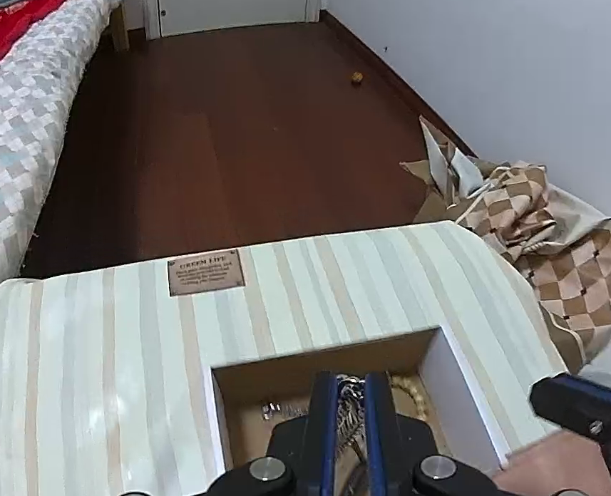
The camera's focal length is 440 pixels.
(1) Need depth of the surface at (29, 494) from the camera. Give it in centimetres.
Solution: 26.3 cm
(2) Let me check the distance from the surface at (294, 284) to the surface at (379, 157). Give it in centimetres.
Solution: 102.1 cm
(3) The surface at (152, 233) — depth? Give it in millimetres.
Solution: 1095 mm
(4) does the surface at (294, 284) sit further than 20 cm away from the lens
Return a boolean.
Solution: true
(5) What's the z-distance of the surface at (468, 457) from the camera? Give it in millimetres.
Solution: 284 mm
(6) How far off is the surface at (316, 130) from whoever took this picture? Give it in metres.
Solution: 1.439 m
